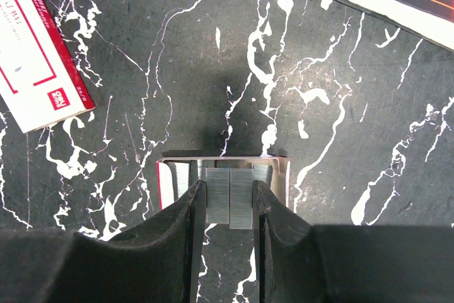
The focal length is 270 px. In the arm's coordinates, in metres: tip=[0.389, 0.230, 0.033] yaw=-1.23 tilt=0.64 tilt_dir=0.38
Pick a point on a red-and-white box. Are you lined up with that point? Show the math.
Red-and-white box: at (21, 50)
Where the gripper would land, going straight down: (229, 186)
Offset right in the image ≈ -0.105 m
Offset up in the image ≈ 0.072 m
Image right, in the arm's axes = (cos(yaw), sin(yaw)) = (cos(-1.23), sin(-1.23)) = (0.334, -0.942)
Image up, in the arm's axes = (-sin(yaw), cos(yaw)) = (0.942, 0.334)
Move = offset right × image right + offset up × image up = -0.105 × (0.334, -0.942) + 0.072 × (0.942, 0.334) = (0.033, 0.123) m
Goal = tip + move = (0.389, 0.230) + (0.033, 0.123) = (0.422, 0.353) m
Length of the move = √(0.033² + 0.123²) = 0.127 m
Lined up (within 0.02 m)? 0.127 ≥ 0.02, so no
